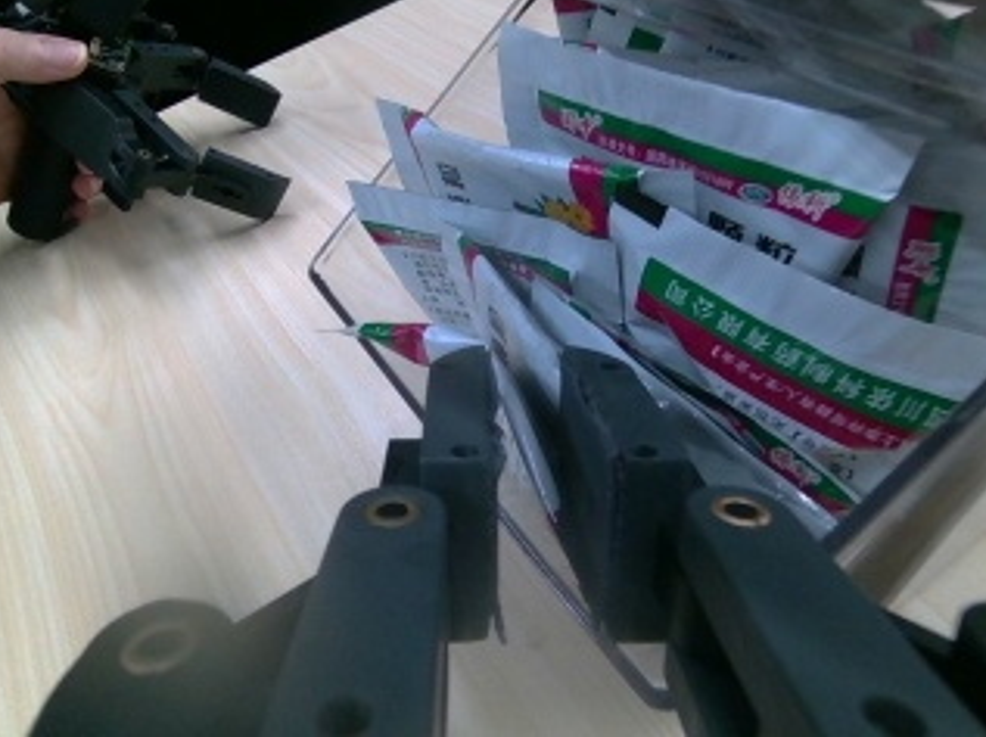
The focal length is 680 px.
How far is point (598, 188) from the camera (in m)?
0.119
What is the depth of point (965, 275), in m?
0.102
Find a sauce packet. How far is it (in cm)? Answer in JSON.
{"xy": [797, 169], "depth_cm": 9.8}
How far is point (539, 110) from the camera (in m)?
0.126
